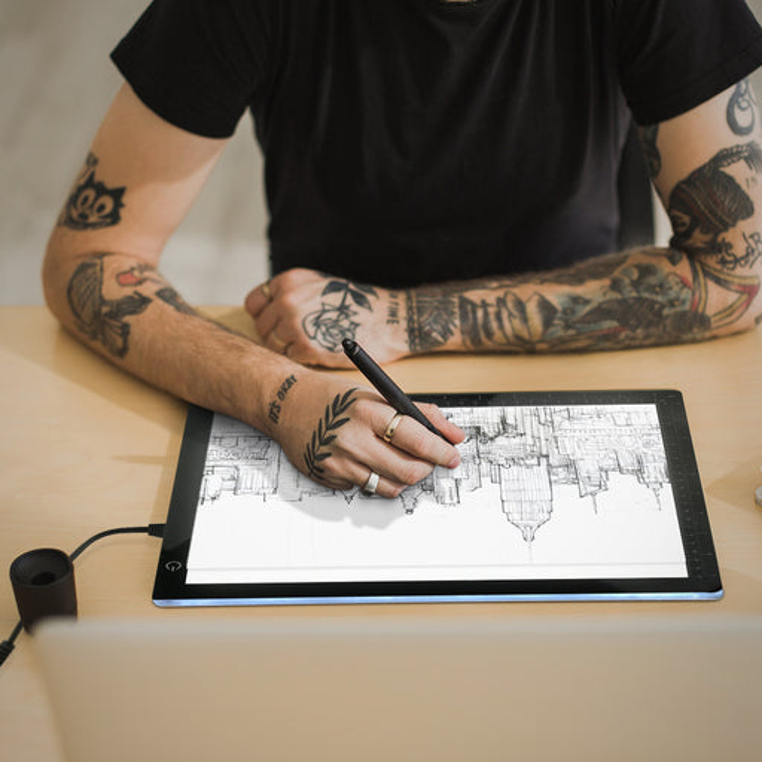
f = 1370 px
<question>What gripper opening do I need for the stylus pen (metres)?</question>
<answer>0.01 metres</answer>
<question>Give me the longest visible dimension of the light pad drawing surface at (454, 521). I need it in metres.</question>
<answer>0.39 metres</answer>
